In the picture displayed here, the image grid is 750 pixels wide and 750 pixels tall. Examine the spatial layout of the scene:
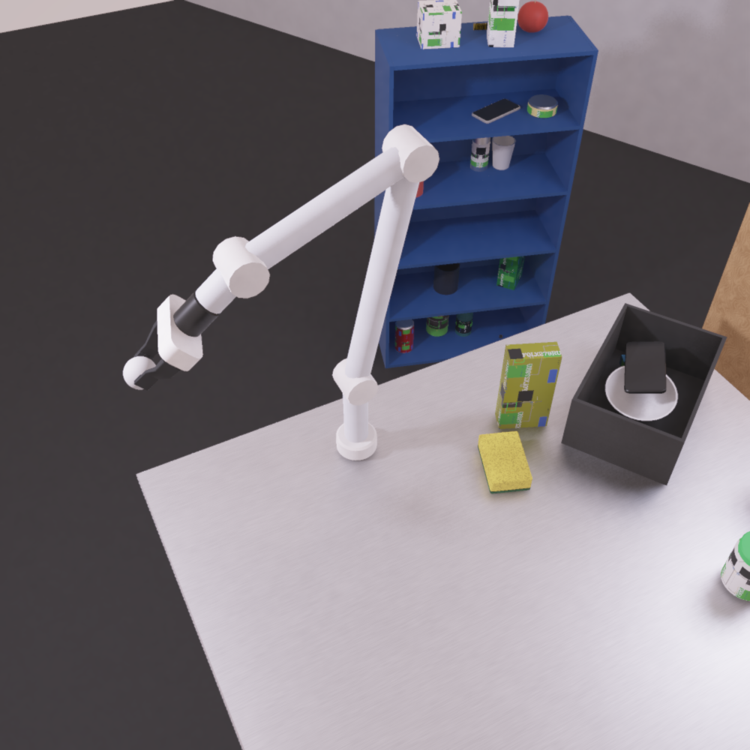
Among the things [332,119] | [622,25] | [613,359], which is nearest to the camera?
[613,359]

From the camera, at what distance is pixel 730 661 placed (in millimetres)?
1272

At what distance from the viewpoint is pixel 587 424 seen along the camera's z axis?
4.936 ft

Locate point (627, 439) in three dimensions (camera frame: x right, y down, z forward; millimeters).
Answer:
(444, 113, 1477)

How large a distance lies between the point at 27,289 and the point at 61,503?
1088 mm

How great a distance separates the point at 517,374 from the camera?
1489 millimetres

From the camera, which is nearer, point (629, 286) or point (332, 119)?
point (629, 286)

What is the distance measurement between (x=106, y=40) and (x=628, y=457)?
14.414 ft

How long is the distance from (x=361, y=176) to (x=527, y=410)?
61.9cm

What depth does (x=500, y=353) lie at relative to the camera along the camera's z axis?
5.701 feet

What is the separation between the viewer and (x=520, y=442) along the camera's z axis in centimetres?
153.1

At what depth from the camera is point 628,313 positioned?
1669 millimetres

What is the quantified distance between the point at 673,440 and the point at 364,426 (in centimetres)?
53.1

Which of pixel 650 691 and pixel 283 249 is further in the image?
pixel 650 691

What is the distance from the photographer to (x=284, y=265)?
11.109ft

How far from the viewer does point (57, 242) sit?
3489mm

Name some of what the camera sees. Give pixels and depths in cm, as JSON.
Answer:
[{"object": "box", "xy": [527, 385], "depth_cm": 151.1}, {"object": "sponge", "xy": [504, 462], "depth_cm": 149.7}]

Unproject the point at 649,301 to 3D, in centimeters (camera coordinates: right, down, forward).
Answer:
(105.7, -28.1, 323.0)
